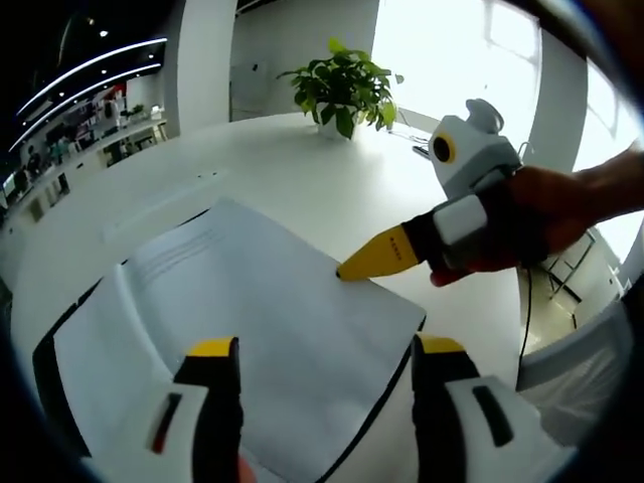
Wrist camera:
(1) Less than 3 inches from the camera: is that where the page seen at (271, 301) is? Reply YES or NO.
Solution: NO.
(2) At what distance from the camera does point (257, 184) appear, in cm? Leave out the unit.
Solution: 36.0
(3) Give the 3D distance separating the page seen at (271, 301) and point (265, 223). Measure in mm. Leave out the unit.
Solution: 122
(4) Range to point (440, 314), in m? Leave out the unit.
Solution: 0.194
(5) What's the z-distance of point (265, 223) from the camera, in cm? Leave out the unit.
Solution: 27.0
